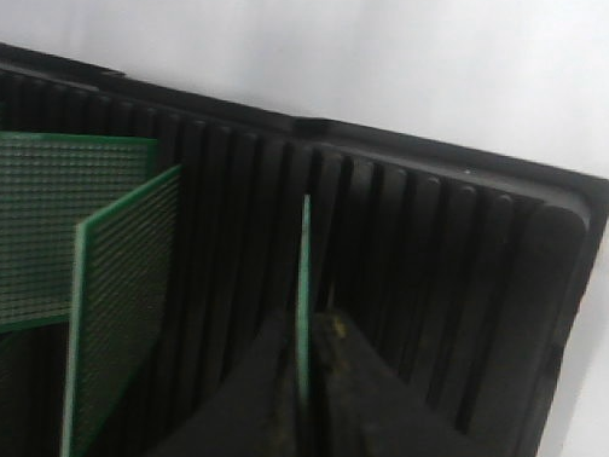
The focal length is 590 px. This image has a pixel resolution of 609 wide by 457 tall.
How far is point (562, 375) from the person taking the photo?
0.603 feet

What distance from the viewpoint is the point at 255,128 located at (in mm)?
183

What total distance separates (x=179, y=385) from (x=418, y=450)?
0.145 metres

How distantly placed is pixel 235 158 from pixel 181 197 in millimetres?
24

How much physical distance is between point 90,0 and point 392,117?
134 millimetres

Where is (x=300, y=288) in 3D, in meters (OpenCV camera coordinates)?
(-0.001, 0.013, 0.128)

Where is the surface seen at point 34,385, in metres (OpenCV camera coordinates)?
(-0.103, 0.060, 0.229)

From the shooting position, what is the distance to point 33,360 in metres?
0.228

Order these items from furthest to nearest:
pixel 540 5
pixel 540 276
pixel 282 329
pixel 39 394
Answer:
pixel 39 394 > pixel 540 5 > pixel 540 276 > pixel 282 329

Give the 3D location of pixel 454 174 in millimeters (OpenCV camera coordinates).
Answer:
(41, -15, 163)

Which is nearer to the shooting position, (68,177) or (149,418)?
(68,177)

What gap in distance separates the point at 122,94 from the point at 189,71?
30mm

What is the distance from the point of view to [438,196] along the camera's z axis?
0.517 feet

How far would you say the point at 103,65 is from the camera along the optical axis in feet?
0.782

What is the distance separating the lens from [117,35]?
0.235 m

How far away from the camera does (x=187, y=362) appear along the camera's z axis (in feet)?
0.652

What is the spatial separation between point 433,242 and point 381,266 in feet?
0.053

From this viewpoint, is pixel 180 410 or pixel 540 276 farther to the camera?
pixel 180 410

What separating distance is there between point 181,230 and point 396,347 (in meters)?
0.078

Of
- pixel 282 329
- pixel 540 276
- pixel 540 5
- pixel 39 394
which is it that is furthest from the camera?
pixel 39 394

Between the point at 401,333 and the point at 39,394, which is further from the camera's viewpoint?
the point at 39,394

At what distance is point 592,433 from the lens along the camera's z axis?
182 millimetres

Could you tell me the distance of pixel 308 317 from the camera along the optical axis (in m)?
0.121
